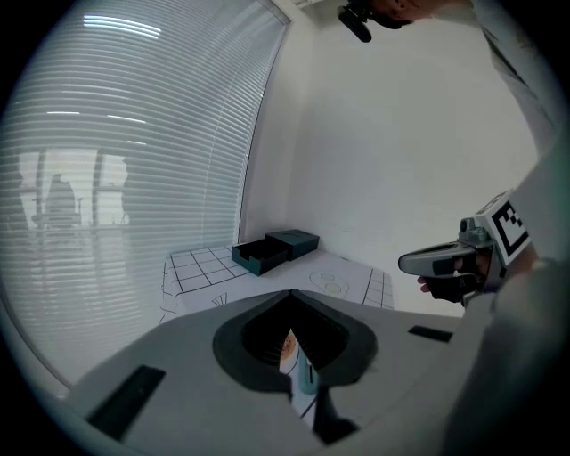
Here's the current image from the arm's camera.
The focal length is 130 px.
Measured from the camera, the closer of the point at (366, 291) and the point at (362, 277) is the point at (366, 291).
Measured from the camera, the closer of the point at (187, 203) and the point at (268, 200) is the point at (187, 203).
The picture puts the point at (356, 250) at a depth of 563 mm.
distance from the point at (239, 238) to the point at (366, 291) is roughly 532 mm
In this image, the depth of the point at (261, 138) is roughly 540 mm.
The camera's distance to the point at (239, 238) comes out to 583 mm.
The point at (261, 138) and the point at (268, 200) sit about 298 mm from each other.
